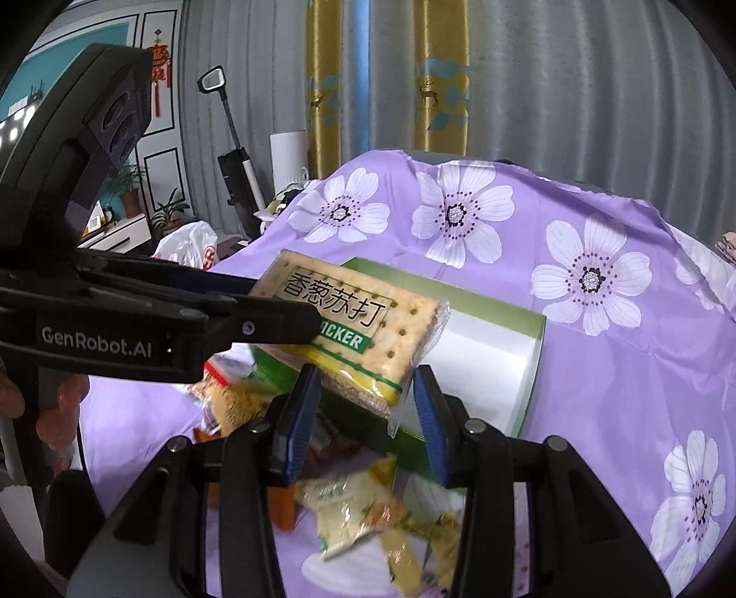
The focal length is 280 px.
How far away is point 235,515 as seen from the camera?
0.142ft

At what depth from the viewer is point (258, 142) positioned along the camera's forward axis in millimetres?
1316

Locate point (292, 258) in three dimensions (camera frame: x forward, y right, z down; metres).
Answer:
(0.159, -0.045, -0.025)

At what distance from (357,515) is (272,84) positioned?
164.5 cm

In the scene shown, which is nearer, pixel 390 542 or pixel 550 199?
pixel 390 542

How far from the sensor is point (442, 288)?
342mm

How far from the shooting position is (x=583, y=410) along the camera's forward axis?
0.775 feet

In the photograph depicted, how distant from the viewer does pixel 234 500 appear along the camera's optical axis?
47mm

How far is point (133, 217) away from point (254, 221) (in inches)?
47.18

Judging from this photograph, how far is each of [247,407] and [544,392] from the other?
12.30 inches

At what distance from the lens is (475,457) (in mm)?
66

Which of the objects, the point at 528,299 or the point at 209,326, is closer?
the point at 209,326

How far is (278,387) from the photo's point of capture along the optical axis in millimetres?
280

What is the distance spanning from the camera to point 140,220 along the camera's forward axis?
4.926ft

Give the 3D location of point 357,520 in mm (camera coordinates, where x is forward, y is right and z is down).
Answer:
(156, -9, 156)

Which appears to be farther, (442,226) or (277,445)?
(442,226)

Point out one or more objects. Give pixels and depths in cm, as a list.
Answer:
- box (487, 359): 32.2 cm
- pack (349, 322): 12.8 cm
- white plastic bag (193, 244): 74.2 cm
- vacuum (234, 175): 118.4 cm

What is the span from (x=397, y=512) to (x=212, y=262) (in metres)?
0.847
